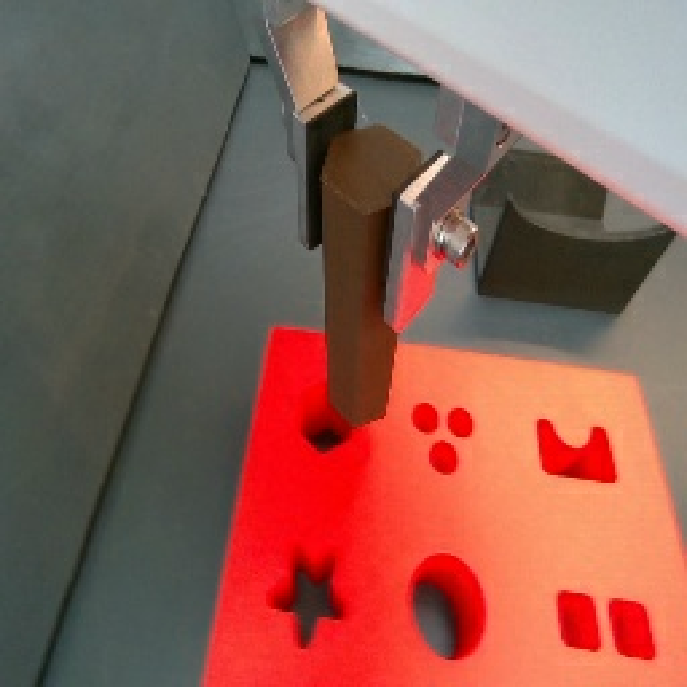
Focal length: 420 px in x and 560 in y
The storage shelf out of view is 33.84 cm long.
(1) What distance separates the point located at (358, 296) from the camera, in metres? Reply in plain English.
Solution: Looks like 0.140m.
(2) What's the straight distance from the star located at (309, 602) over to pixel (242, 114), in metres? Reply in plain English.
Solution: That's roughly 0.372m.
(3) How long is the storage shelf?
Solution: 33.84 cm
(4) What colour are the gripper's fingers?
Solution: Silvery metal
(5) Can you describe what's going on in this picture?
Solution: A metal gripper is holding a brown six-sided bar upright near a hole in a bright red board. The board has cutouts of several shapes, and a dark block with a curved notch sits on the grey surface behind it.
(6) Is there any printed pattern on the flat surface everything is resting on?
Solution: No, it looks plain, with no printed pattern.
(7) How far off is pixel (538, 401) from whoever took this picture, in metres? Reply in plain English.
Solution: Roughly 0.247m from the viewpoint.
